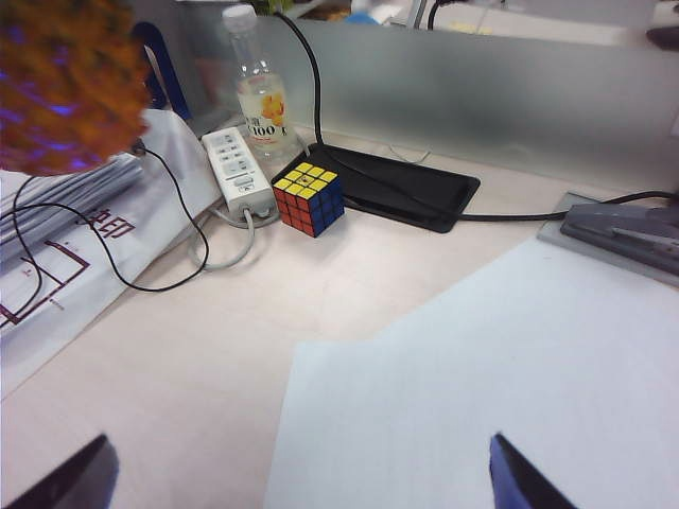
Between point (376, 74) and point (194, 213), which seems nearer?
point (194, 213)

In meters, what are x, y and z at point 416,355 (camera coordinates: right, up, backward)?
(0.065, -0.095, -0.445)

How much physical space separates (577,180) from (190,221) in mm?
475

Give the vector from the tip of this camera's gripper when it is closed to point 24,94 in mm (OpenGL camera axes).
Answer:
(-132, 107, -117)

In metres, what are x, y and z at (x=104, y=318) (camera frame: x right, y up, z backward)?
(-0.261, -0.071, -0.525)

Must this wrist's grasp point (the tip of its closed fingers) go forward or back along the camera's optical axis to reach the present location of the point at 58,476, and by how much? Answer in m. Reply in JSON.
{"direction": "back", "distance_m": 0.017}

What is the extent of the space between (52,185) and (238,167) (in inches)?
8.53

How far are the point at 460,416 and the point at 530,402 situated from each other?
5.9 cm

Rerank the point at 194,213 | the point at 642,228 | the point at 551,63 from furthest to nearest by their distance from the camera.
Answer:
1. the point at 194,213
2. the point at 551,63
3. the point at 642,228

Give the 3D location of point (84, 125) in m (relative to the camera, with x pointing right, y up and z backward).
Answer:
(-0.130, 0.063, -0.241)

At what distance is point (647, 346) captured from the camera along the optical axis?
0.423 meters

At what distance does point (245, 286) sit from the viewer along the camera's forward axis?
0.536m

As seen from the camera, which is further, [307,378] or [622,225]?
[622,225]

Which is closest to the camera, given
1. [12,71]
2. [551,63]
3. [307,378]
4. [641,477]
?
[12,71]

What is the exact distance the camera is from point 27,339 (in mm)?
500

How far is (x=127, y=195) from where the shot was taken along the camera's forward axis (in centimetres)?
62.6

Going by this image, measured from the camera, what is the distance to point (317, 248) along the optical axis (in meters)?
0.566

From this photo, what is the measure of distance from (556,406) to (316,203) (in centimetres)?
31.7

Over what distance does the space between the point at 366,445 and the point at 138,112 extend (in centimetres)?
29.5

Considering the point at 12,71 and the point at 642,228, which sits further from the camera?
the point at 642,228

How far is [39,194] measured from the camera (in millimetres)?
566

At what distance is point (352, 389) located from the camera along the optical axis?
0.428 metres

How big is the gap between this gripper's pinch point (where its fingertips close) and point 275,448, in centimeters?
33.1

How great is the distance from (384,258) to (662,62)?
330 millimetres

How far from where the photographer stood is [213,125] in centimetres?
81.5

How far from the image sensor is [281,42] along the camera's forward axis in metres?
0.674

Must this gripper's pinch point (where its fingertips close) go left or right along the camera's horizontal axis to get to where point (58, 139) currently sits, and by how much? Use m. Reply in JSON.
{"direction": "left", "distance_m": 0.131}
